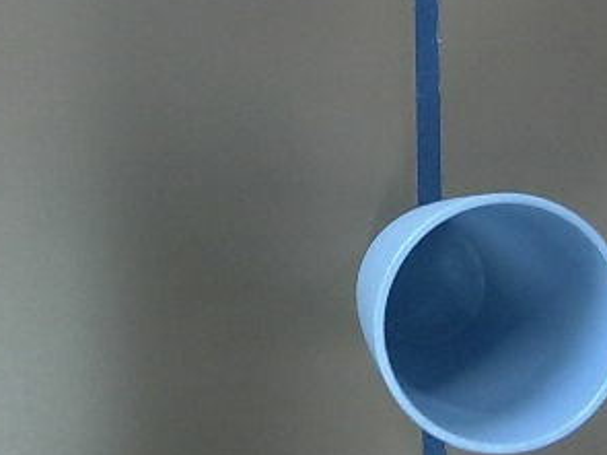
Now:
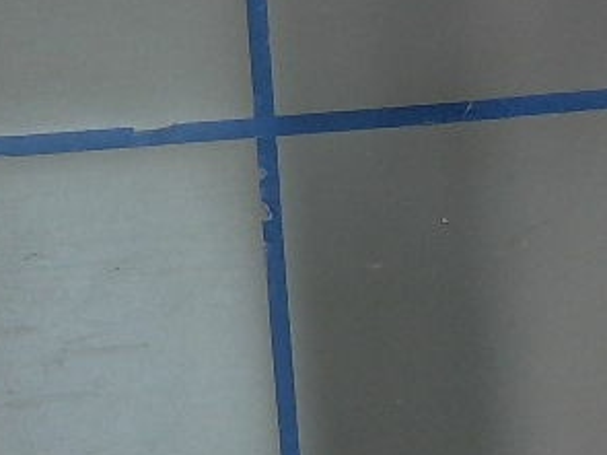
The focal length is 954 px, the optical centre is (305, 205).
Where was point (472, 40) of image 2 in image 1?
[93, 432]
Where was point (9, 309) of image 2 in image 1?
out of view
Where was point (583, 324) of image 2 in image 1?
out of view
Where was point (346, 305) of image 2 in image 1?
out of view
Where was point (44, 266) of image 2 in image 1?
out of view
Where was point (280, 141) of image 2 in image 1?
out of view
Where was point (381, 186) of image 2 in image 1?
out of view
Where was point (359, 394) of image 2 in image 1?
out of view
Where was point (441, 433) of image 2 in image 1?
out of view
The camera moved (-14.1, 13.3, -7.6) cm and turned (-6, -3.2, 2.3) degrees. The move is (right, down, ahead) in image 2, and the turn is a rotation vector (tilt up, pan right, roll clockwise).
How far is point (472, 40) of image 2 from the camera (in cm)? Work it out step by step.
In image 1: (93, 432)
Lens distortion: small
Corrected for the turn = (93, 432) rotated by (6, 3.2, -2.3) degrees = (159, 334)
Shift in x = 159 - 472 = -313 px
Pixels from centre = 159 - 305 = -146 px
Depth = (focal length * move right - pixels from centre * move ahead) / shift = (954 * (-14.1) - (-146) * (-7.6)) / (-313) = (-13451.4 - 1109.6) / (-313) = -14561 / (-313) = 46.5 cm
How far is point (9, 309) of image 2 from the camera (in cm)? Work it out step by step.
In image 1: out of view, so can't triangulate
Depth ≈ 47.4 cm
